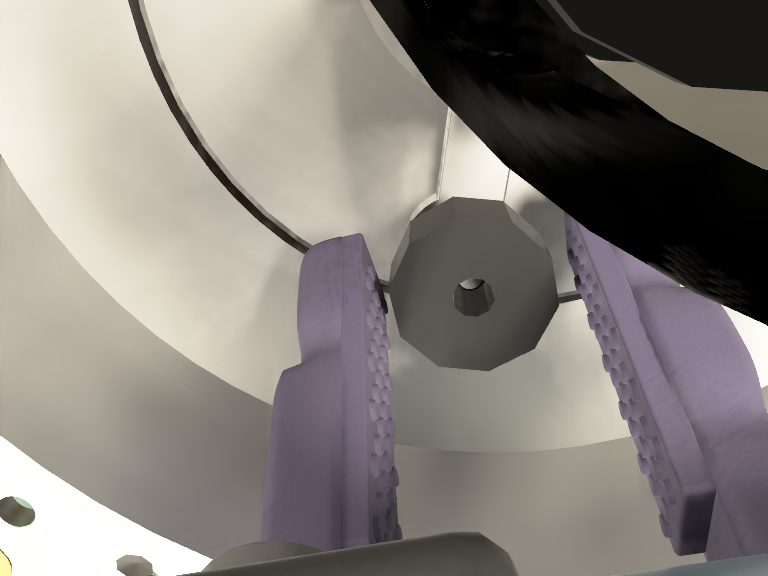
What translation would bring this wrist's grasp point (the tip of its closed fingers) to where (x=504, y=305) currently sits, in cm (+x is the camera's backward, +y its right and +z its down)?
(1.2, 2.0, 0.7)

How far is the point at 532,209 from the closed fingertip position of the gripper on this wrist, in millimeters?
31

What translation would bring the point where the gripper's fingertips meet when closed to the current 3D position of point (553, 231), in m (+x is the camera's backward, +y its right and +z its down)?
(-0.008, 0.033, -0.006)

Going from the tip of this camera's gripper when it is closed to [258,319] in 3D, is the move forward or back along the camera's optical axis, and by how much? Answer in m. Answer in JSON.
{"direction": "forward", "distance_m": 0.019}

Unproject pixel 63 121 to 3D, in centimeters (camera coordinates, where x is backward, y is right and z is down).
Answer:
(-12.4, -5.9, -3.1)

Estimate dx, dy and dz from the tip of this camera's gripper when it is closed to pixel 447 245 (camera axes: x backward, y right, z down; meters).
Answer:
(0.016, 0.011, -0.002)

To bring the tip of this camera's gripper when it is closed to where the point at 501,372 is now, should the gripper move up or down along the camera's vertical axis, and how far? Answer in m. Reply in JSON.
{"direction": "down", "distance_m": 0.022}

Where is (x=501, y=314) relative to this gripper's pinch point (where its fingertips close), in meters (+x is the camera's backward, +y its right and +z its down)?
(0.012, 0.020, 0.008)

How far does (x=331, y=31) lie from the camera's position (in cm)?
11.5

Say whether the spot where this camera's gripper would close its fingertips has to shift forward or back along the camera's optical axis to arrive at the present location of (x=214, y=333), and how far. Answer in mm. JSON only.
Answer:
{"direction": "forward", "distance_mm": 20}

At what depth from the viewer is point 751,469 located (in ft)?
0.225

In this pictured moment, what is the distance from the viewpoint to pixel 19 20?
117 mm

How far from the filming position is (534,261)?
10.3cm

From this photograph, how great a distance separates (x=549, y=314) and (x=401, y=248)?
0.026 metres

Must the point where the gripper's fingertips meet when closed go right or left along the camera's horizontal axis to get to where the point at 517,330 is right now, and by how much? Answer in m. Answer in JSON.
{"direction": "right", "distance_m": 0.023}

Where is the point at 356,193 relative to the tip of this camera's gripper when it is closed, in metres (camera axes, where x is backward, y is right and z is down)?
(-0.007, -0.004, -0.013)

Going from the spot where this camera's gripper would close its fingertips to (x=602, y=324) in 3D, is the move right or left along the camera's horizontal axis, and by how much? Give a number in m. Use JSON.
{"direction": "right", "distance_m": 0.031}

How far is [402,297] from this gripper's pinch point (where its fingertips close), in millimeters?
14

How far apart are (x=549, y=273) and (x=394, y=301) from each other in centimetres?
2.4

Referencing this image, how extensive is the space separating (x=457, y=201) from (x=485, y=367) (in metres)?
0.028
